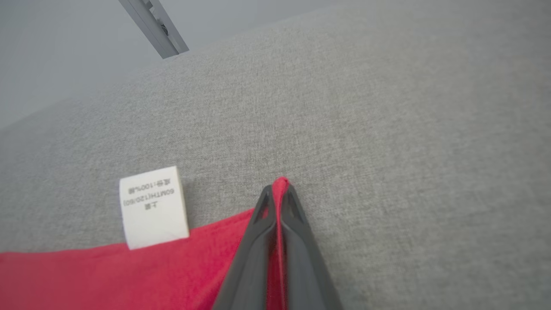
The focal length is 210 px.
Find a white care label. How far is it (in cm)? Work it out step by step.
Position in the image: (152, 195)
Edges: (145, 172), (160, 243)
Size in the image = √((160 - 145)² + (243 - 172)²) = 73 px
Real size ≈ 3.2 cm
Depth = focal length × real size / size in the image = 210 × 3.2 / 73 = 9.2 cm
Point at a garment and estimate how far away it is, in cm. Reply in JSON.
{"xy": [165, 276], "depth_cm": 8.6}
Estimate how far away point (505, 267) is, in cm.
6.3
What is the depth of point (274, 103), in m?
0.13
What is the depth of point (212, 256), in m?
0.09
